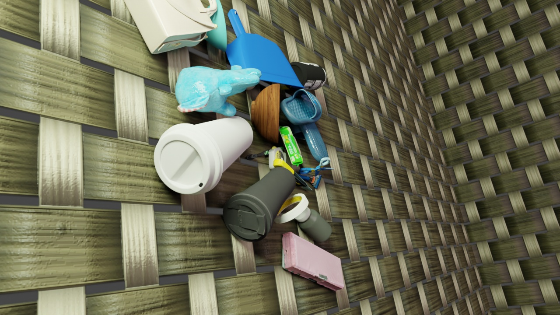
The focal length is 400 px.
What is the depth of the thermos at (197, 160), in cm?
79.0
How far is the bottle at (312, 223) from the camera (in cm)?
104.3
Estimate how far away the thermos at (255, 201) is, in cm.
88.9
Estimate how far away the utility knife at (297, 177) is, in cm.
105.0
